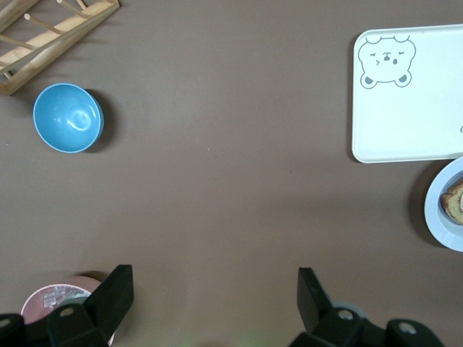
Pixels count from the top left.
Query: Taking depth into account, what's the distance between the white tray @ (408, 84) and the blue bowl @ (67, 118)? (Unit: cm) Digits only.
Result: 71.4
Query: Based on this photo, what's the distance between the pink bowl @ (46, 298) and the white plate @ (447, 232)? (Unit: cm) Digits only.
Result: 89.1
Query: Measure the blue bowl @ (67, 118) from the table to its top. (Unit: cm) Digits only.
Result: 4.8
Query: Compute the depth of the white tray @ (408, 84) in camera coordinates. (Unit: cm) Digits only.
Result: 57.5
